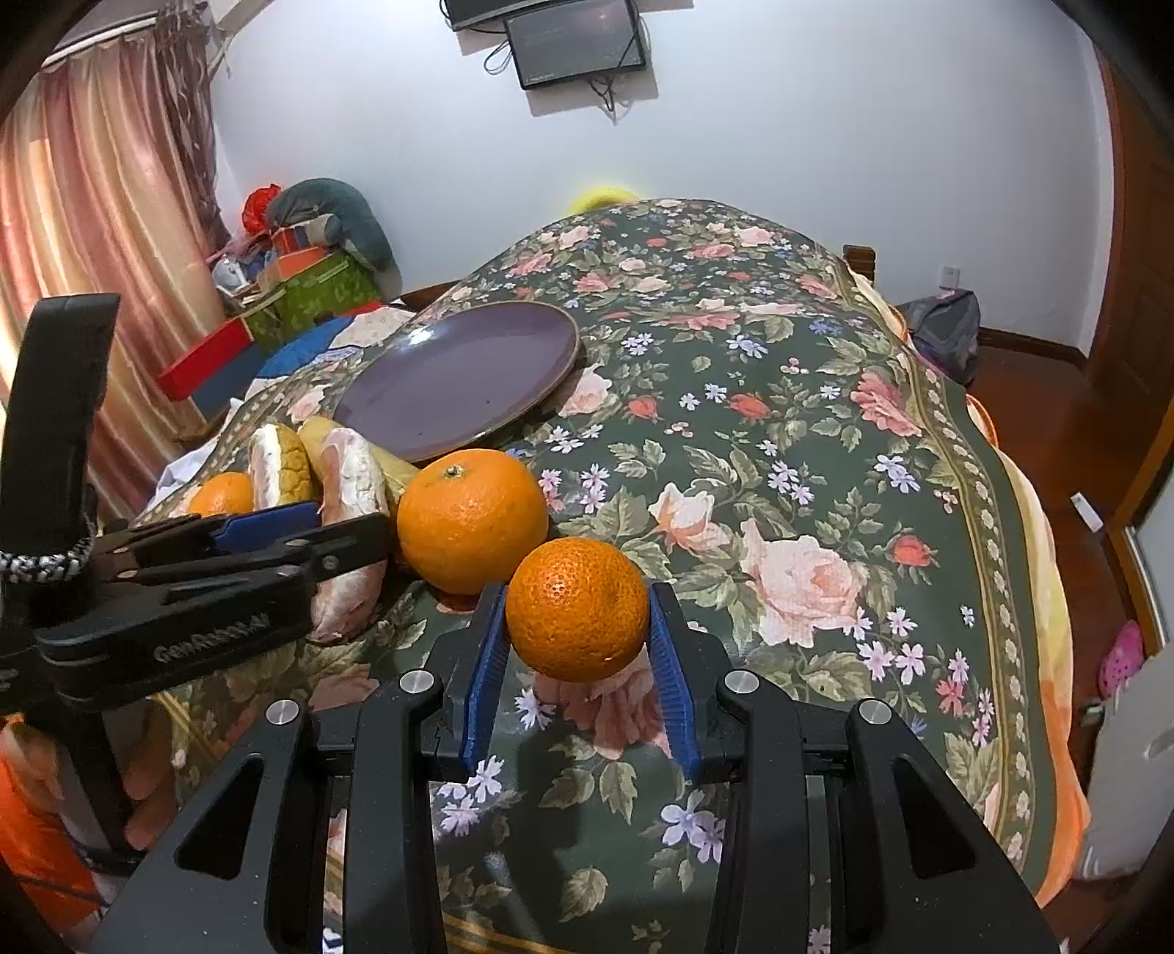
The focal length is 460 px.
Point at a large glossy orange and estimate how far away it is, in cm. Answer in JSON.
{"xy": [475, 519], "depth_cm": 16.2}
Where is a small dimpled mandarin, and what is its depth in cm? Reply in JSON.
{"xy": [576, 609], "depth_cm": 10.0}
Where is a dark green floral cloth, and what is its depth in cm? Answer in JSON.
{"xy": [771, 453], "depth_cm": 21.8}
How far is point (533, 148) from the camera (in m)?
1.202
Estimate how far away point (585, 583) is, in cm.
10.3
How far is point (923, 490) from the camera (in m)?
0.176
